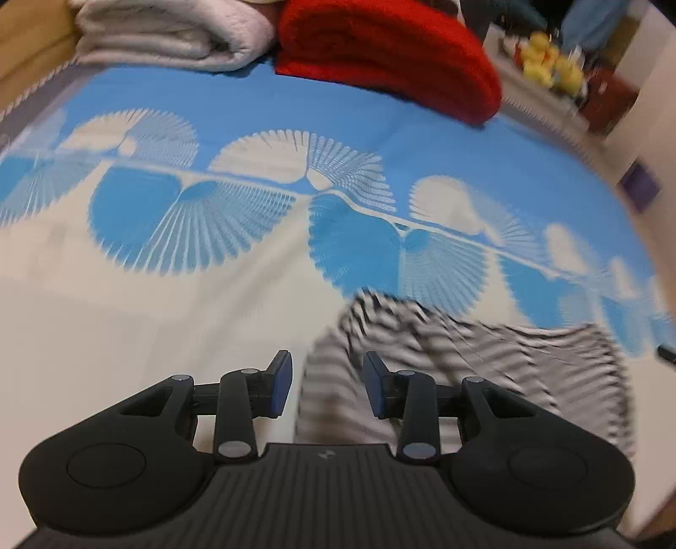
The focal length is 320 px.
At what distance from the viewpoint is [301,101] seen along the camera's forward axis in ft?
1.786

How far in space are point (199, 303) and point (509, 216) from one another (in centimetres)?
53.4

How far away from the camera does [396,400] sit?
97mm

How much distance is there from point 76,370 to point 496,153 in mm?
885

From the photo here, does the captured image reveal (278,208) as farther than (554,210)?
No

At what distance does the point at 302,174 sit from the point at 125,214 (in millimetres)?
242

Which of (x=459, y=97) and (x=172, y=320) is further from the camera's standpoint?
(x=459, y=97)

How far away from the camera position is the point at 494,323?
1.194 ft

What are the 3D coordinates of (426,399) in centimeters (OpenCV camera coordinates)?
(2.8, 3.4, 8.4)

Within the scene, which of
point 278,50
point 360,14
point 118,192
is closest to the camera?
point 118,192

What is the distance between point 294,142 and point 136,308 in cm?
34.2

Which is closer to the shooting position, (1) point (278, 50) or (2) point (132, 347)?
(2) point (132, 347)

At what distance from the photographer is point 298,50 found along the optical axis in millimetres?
569

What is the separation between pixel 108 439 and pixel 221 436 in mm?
28

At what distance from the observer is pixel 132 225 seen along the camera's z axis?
30.8cm

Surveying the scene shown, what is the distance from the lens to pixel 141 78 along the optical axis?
0.492 m

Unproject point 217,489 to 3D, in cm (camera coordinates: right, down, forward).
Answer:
(-2.1, 3.8, 4.7)

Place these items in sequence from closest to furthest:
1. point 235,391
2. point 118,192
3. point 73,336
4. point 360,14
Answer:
point 235,391 → point 73,336 → point 118,192 → point 360,14

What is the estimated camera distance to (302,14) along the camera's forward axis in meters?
0.475

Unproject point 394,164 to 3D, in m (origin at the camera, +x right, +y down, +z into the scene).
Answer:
(0.107, -0.196, 0.491)

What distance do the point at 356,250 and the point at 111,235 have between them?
0.952 ft

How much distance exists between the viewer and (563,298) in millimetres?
439

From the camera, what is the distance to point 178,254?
30.6 centimetres
